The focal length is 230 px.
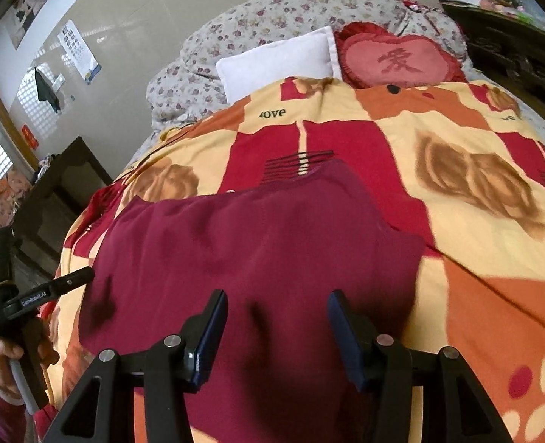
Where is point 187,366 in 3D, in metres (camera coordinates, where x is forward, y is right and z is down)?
(0.063, -0.028, 0.048)

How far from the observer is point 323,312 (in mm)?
138

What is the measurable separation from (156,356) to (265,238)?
130 mm

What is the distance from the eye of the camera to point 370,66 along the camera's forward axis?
0.54 m

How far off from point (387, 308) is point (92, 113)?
1853mm

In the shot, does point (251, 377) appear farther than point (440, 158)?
No

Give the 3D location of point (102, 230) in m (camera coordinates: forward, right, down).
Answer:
(0.388, -0.350, 0.013)

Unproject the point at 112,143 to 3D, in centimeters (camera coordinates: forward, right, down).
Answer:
(134.2, -116.0, -58.9)

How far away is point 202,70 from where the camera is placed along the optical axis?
2.408 ft

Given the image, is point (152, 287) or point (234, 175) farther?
point (234, 175)

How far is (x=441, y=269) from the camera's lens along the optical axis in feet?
0.52

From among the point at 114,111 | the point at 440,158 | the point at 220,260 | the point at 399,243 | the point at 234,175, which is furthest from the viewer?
the point at 114,111

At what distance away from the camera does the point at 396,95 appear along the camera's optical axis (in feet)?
1.17

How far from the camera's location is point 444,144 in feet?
0.83

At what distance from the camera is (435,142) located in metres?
0.26

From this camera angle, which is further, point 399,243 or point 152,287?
point 152,287

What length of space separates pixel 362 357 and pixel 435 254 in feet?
0.48

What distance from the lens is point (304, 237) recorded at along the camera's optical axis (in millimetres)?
175

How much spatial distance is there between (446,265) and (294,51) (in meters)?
0.72

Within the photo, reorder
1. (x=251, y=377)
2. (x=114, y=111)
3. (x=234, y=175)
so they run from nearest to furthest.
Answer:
(x=251, y=377) → (x=234, y=175) → (x=114, y=111)

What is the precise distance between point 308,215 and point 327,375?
0.392ft

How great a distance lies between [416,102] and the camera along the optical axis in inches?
12.67

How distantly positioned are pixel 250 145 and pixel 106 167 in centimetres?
175.6
